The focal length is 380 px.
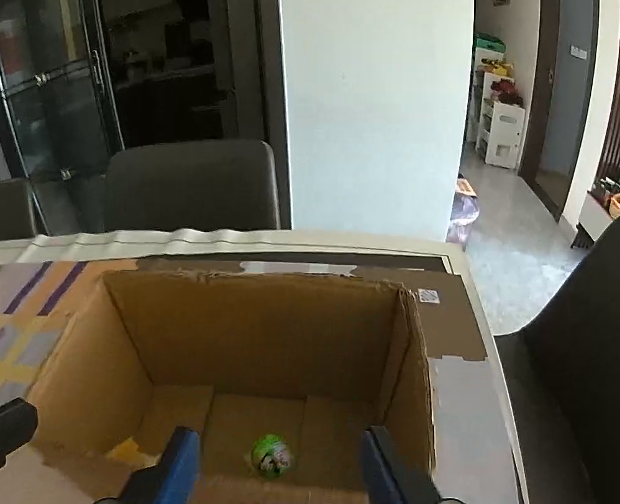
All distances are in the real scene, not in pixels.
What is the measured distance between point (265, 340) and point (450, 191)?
1.227 m

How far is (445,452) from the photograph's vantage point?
0.983ft

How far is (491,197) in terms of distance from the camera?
2.640 meters

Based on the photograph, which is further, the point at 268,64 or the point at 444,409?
the point at 268,64

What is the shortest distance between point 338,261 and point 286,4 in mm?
957

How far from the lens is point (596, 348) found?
51.4cm

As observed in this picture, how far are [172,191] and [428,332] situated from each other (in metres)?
0.550

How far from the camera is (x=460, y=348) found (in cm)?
41.0

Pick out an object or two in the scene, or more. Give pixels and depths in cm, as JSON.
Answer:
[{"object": "table", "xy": [471, 302], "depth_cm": 48.0}]

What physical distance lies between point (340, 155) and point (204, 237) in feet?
2.699

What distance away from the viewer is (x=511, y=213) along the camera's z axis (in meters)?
2.447

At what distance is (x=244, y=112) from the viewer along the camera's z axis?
4.842ft

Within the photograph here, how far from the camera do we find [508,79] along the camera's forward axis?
9.869 ft

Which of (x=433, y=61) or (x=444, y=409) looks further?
(x=433, y=61)

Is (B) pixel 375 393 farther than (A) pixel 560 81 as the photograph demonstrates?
No

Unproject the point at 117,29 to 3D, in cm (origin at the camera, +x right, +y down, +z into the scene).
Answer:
(-181.0, -236.4, 303.6)

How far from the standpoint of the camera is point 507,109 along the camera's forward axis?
291.1 cm

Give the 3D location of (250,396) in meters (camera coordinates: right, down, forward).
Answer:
(-0.056, 0.136, 0.342)
